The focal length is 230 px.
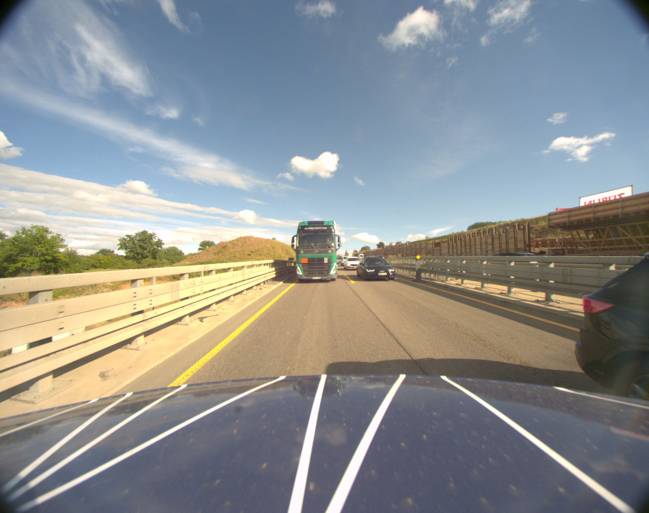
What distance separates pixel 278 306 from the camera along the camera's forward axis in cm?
793

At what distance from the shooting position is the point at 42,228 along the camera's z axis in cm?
6834

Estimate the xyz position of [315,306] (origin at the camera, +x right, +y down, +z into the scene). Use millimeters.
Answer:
(-307, 1670, 7810)

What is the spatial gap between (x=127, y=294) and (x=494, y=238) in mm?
37245

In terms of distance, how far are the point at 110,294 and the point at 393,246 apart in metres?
76.3

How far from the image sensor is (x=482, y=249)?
33.1m

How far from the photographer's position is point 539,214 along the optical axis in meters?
66.4

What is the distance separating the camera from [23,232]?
6701cm

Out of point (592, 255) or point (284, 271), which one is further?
point (592, 255)

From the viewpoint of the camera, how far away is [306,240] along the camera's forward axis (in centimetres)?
1543

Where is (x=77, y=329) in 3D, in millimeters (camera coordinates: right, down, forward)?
(-2995, 886, 2810)

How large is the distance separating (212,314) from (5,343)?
4398 mm

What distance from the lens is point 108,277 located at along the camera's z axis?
45.4 meters

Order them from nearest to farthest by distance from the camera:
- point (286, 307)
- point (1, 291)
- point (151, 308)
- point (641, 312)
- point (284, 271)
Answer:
point (641, 312), point (151, 308), point (286, 307), point (284, 271), point (1, 291)

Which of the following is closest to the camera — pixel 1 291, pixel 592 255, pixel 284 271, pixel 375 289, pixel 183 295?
pixel 183 295

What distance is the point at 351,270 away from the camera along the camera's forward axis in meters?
24.9

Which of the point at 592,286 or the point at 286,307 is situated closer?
the point at 592,286

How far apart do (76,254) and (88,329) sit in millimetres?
109417

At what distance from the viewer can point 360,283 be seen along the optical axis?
45.7ft

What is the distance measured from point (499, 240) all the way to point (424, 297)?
1108 inches

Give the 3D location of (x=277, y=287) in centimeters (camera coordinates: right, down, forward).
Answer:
(-249, 164, 1237)

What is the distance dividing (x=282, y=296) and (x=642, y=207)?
2538 centimetres
